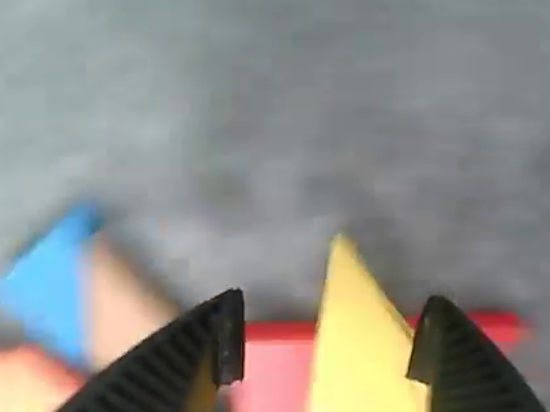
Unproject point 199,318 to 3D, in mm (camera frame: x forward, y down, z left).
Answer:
(112, 22, 15)

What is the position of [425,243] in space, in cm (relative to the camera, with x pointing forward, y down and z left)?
(13.9, 0.9, -3.6)

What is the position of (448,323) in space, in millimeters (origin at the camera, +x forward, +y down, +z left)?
(111, 22, -33)

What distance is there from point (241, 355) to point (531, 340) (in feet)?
0.239

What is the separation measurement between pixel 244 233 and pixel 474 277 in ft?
0.184

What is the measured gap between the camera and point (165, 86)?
5.46 inches

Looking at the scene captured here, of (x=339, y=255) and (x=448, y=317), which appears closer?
(x=448, y=317)

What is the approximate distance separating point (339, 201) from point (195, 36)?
0.167 feet

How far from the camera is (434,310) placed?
0.375 feet

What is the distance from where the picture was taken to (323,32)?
0.430 feet

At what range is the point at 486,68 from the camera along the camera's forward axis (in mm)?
129

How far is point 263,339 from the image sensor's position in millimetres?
143

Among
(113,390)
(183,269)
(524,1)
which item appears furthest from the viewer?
(183,269)

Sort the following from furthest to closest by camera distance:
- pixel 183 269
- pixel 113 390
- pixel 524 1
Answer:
pixel 183 269
pixel 524 1
pixel 113 390

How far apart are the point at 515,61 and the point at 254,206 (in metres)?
0.067

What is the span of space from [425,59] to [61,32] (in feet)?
0.278

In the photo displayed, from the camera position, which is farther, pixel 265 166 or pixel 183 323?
pixel 265 166

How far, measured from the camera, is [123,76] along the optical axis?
139 millimetres

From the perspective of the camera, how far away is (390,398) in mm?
139

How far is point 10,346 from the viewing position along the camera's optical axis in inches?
6.34

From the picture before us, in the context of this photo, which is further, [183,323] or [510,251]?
[510,251]

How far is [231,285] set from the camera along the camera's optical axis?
14.8 cm

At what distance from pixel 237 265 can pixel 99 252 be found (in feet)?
0.114
